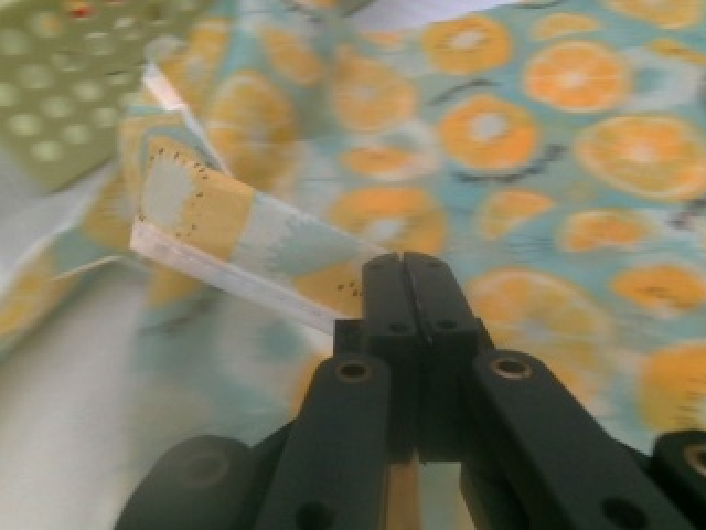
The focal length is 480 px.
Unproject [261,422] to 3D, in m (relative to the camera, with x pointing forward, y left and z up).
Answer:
(0.148, 0.028, -0.049)

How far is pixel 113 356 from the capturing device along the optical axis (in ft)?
0.575

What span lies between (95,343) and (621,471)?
18.0 cm

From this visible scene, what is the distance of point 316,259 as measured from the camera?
0.130m

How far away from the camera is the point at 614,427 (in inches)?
5.36

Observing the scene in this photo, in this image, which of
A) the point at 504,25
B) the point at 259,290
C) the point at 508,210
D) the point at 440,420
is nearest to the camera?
the point at 440,420

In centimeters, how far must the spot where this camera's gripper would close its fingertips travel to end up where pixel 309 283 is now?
2.8

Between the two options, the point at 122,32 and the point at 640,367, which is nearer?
the point at 640,367

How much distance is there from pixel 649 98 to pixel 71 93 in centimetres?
25.8

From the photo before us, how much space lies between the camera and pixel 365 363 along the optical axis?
0.073 metres

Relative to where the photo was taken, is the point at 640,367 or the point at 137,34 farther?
the point at 137,34

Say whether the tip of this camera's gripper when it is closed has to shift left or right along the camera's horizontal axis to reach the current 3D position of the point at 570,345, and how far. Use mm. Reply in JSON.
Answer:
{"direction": "right", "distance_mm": 59}

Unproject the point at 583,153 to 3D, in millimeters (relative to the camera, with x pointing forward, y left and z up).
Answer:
(199, -97, 47)

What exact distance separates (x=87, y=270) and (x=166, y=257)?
0.082 m

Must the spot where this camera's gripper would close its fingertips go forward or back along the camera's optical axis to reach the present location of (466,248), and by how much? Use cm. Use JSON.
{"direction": "forward", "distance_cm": 6.7}

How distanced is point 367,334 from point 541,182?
0.143 meters

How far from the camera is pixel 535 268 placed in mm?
170

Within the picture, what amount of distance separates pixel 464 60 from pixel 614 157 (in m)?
0.095

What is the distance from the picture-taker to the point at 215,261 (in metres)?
0.133

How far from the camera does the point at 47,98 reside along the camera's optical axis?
0.203 m

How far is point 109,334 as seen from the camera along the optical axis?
0.596 ft

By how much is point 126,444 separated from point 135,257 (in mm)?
78

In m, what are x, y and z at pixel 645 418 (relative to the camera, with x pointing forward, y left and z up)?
(0.136, -0.084, -0.044)

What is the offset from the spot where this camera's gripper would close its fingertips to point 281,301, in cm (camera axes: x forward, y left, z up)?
(2.0, 3.0, -0.4)

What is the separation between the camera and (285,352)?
16.5 cm

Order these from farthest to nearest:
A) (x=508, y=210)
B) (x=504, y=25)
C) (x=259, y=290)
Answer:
(x=504, y=25) > (x=508, y=210) > (x=259, y=290)

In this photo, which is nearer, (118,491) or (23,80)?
(118,491)
